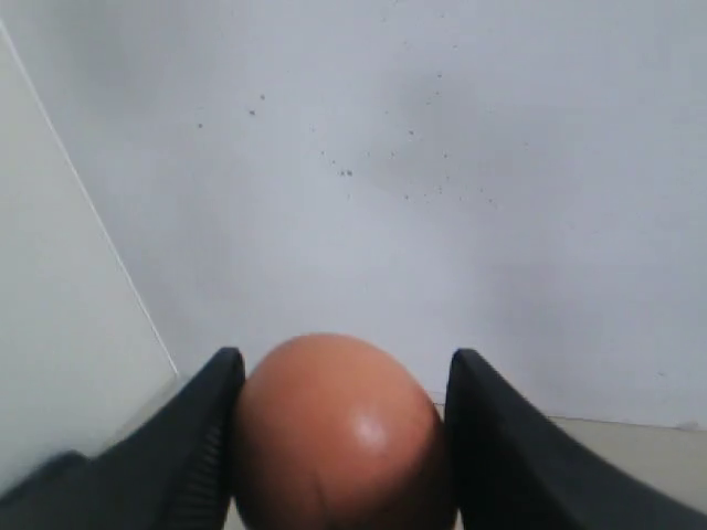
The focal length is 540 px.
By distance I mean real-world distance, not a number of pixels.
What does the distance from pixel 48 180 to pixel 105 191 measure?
0.081 meters

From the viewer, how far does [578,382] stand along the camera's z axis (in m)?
0.580

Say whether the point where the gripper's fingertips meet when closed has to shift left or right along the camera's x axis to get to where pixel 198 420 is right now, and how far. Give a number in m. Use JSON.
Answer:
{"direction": "left", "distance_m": 0.024}

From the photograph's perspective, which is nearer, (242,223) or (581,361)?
(581,361)

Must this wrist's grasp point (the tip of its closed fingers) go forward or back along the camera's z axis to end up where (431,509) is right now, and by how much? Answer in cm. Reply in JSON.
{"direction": "back", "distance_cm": 2.9}

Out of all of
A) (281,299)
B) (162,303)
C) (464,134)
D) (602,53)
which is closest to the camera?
(602,53)

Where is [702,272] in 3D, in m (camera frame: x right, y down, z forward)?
(0.296, 0.026, 0.464)

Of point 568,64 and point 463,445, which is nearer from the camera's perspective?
point 463,445

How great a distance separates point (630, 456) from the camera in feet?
1.777

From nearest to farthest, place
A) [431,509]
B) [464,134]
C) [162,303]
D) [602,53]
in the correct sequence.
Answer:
[431,509]
[602,53]
[464,134]
[162,303]

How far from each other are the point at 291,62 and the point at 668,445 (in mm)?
534

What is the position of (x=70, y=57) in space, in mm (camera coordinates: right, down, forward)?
(-369, -241, 721)

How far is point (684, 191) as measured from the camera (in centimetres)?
44.0

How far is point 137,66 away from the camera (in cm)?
66.9

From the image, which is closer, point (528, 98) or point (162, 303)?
point (528, 98)

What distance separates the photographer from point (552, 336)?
22.29 inches

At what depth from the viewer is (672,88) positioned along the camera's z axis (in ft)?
1.351

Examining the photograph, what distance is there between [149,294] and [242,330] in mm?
192

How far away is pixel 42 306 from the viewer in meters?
0.812

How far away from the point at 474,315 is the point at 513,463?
1.767 ft

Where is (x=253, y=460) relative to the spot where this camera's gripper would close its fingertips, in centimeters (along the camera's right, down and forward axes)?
(-1.6, 0.5, -2.8)

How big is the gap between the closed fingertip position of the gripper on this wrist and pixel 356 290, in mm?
554

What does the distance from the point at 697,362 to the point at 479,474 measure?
510 millimetres

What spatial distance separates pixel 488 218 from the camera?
0.535m

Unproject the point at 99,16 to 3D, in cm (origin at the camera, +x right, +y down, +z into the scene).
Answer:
(-30.3, -27.2, 66.1)

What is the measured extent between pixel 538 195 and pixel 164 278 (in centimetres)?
60.5

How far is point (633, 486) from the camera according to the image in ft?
0.228
